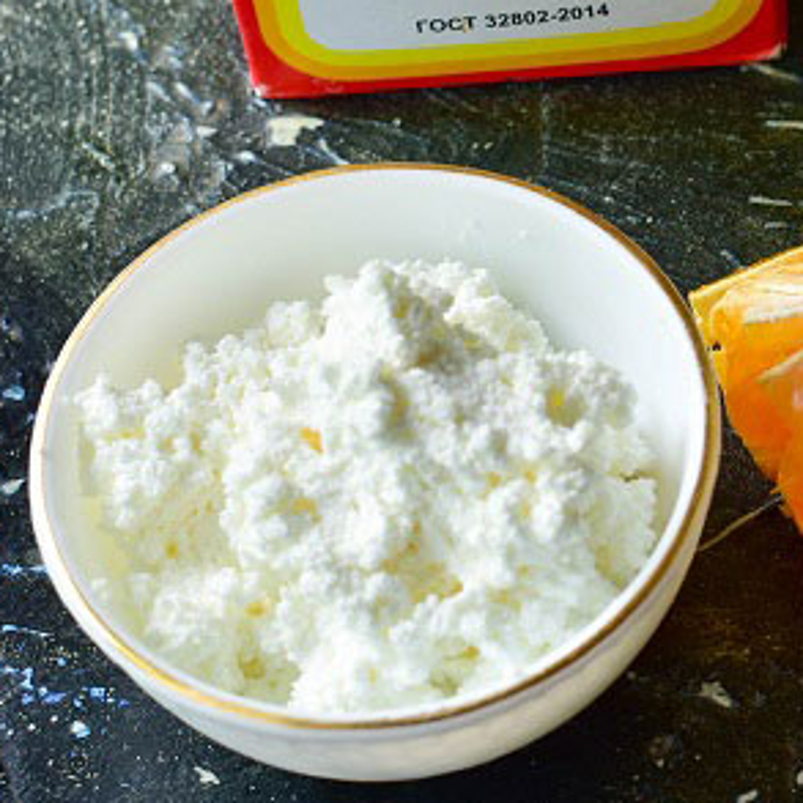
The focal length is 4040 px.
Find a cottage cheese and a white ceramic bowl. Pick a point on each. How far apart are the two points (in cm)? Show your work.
Cottage cheese: at (374, 497), depth ≈ 50.9 cm
White ceramic bowl: at (294, 264), depth ≈ 54.8 cm
Offset in the image plane ≈ 3.3 cm
Depth offset = 54.8 - 50.9 = 3.9 cm
Straight-line distance = √(offset in the image plane² + depth offset²) = √(3.3² + 3.9²) = 5.1 cm
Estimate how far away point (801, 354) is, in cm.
54.2
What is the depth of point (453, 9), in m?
0.59
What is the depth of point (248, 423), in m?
0.52
